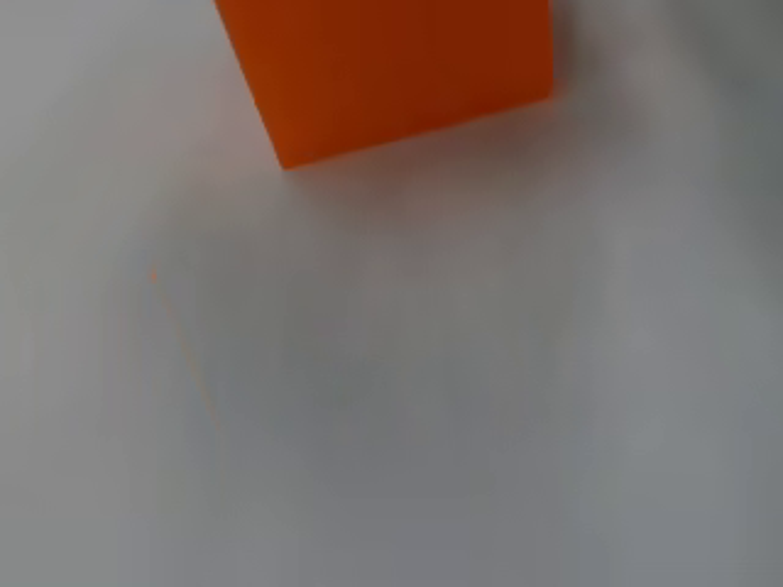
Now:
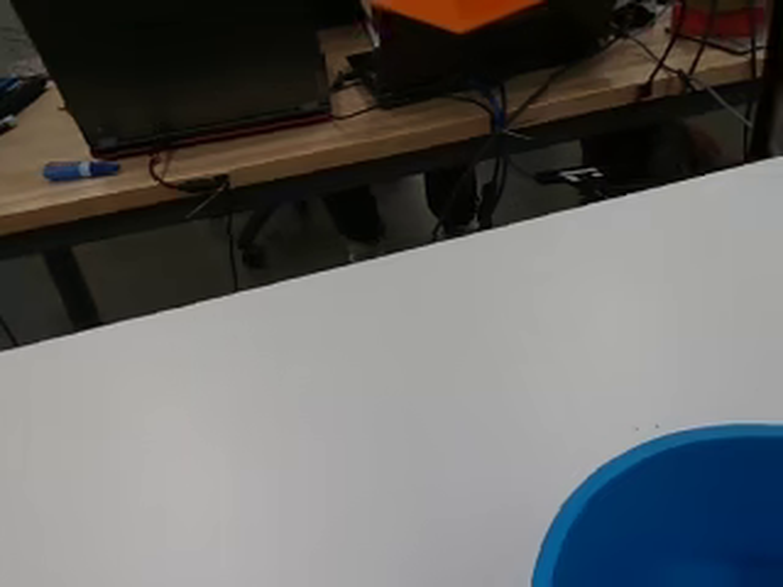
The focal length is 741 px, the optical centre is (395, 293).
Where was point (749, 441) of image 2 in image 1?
out of view
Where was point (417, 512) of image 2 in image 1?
out of view
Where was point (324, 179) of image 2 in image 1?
out of view
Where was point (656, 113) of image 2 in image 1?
out of view
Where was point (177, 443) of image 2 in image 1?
out of view
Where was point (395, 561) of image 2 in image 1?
out of view
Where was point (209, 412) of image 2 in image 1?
out of view
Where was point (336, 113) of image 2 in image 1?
out of view
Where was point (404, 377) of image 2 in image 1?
out of view
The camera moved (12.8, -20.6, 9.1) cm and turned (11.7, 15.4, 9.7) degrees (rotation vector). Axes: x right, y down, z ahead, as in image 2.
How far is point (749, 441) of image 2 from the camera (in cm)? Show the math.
Same point in image 1: out of view, so can't triangulate
Depth ≈ 28.6 cm
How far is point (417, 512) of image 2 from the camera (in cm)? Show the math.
Same point in image 1: out of view, so can't triangulate
Depth ≈ 39.4 cm
